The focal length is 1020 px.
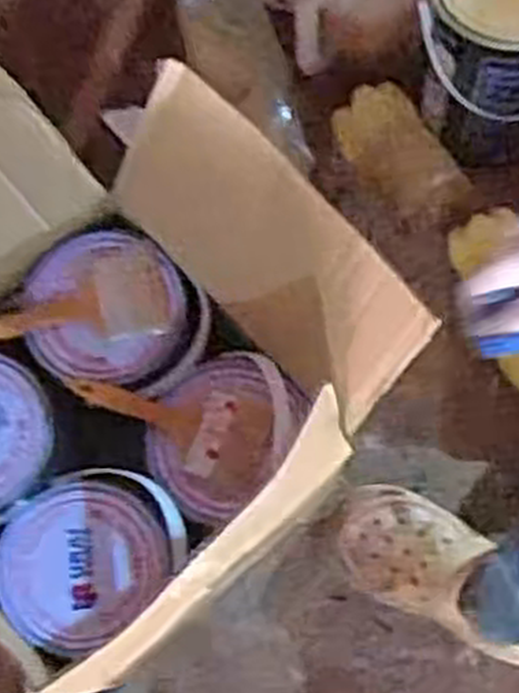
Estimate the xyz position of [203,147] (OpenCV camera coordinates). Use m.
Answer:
(-0.052, -0.181, 0.946)

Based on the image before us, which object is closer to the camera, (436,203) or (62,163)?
(62,163)

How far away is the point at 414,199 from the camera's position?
1196mm

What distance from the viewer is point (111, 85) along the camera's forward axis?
1.427 m

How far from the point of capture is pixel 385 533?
1.058 metres

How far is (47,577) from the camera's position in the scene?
0.931 m

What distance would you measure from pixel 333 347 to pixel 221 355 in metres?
0.114

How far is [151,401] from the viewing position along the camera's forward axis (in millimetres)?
962

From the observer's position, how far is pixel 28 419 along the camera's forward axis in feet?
3.179

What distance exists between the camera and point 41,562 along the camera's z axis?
93.6 centimetres

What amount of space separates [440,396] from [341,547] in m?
0.215

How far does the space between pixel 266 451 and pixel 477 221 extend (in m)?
0.381

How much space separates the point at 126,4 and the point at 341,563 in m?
0.789

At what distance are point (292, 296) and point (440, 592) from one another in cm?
35.3

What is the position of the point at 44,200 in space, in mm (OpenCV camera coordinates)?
(-212, -143, 1005)

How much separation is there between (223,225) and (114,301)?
0.139 m

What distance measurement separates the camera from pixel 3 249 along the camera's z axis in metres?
1.003

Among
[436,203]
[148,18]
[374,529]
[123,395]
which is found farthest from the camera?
[148,18]

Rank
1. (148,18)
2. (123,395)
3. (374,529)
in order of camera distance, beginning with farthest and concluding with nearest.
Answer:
(148,18) > (374,529) > (123,395)

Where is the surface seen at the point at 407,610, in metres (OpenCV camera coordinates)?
(0.157, 0.280, 1.083)

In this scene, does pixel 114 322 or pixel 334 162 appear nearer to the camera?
pixel 114 322

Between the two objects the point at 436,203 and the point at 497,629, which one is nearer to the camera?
the point at 497,629

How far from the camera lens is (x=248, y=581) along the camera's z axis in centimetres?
109.4
